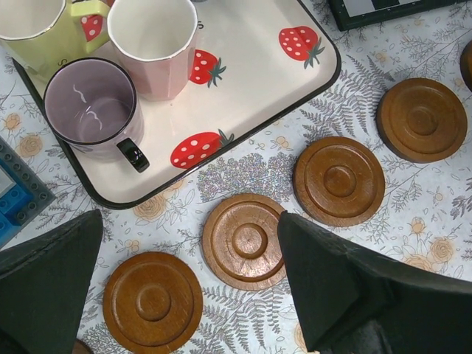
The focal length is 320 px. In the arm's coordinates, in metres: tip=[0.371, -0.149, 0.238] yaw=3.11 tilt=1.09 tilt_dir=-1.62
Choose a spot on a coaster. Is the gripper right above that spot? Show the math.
Coaster: pixel (241, 243)
Spot straight below the gripper: (185, 238)
Gap right in the image ≈ 0.064 m
Gap up in the image ≈ -0.006 m
Image right, in the arm's axes = (cos(yaw), sin(yaw)) = (cos(3.11), sin(3.11)) = (-1.000, 0.032)
Image up, in the arm's axes = (-sin(yaw), cos(yaw)) = (-0.032, -1.000)
Move = gap right × image right + gap up × image up = 0.064 × (-1.000, 0.032) + (-0.006) × (-0.032, -1.000) = (-0.064, 0.008) m
New position = tip + move = (0.371, -0.149) + (-0.064, 0.008) = (0.307, -0.141) m
Length of the move = √((-0.064)² + 0.008²) = 0.064 m
Lined up (within 0.02 m)? 0.064 ≥ 0.02, so no
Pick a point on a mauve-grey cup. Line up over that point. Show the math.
Mauve-grey cup: pixel (94, 114)
Spot straight below the gripper: (185, 238)
Gap right in the image ≈ -0.112 m
Gap up in the image ≈ 0.147 m
Image right, in the arm's axes = (cos(yaw), sin(yaw)) = (cos(3.11), sin(3.11)) = (-1.000, 0.032)
Image up, in the arm's axes = (-sin(yaw), cos(yaw)) = (-0.032, -1.000)
Move = gap right × image right + gap up × image up = -0.112 × (-1.000, 0.032) + 0.147 × (-0.032, -1.000) = (0.107, -0.151) m
New position = tip + move = (0.371, -0.149) + (0.107, -0.151) = (0.478, -0.300) m
Length of the move = √(0.107² + (-0.151)²) = 0.185 m
Lined up before moving (within 0.02 m)? 0.185 ≥ 0.02, so no
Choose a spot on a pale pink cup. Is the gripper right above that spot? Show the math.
Pale pink cup: pixel (152, 25)
Spot straight below the gripper: (185, 238)
Gap right in the image ≈ -0.037 m
Gap up in the image ≈ 0.215 m
Image right, in the arm's axes = (cos(yaw), sin(yaw)) = (cos(3.11), sin(3.11)) = (-1.000, 0.032)
Image up, in the arm's axes = (-sin(yaw), cos(yaw)) = (-0.032, -1.000)
Move = gap right × image right + gap up × image up = -0.037 × (-1.000, 0.032) + 0.215 × (-0.032, -1.000) = (0.030, -0.216) m
New position = tip + move = (0.371, -0.149) + (0.030, -0.216) = (0.401, -0.365) m
Length of the move = √(0.030² + (-0.216)²) = 0.218 m
Lined up (within 0.02 m)? 0.218 ≥ 0.02, so no
